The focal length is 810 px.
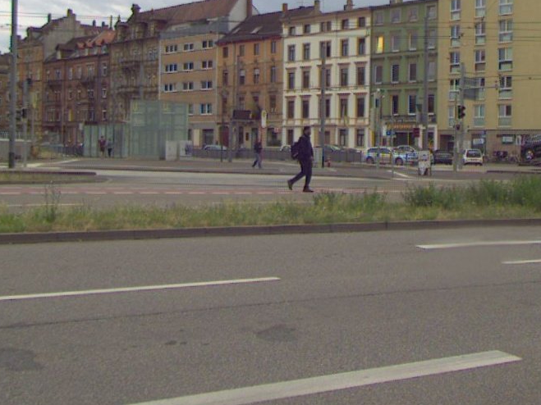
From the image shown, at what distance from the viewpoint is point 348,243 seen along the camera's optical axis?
10.4m

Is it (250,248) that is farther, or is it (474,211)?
(474,211)

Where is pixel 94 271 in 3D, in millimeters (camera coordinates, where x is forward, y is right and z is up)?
(7986, -1721, -642)

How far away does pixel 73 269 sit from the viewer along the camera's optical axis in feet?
26.4

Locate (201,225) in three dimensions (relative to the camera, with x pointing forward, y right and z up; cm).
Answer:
(1101, -94, -30)

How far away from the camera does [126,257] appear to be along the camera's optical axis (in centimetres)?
873

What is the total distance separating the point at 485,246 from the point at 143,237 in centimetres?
434

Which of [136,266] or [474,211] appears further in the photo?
[474,211]

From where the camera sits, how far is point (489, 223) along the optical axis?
13.0 m

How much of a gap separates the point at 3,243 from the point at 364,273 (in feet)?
13.7

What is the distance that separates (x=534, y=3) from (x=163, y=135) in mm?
40722

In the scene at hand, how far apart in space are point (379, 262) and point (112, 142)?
54577 millimetres

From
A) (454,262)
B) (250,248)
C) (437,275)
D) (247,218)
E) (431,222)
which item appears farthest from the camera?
(431,222)

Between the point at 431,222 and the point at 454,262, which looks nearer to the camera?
the point at 454,262

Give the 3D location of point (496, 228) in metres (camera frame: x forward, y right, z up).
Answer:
(12.26, 3.39, -0.37)

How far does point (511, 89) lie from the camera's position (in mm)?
79244

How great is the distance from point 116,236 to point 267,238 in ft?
6.31

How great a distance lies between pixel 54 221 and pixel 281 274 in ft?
13.7

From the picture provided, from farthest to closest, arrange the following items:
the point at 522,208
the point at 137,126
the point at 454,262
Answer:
the point at 137,126 → the point at 522,208 → the point at 454,262

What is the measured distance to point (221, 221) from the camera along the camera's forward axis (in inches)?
441

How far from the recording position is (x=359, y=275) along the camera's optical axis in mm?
8074

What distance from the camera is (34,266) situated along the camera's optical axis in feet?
26.5

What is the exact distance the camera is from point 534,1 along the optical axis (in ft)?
252
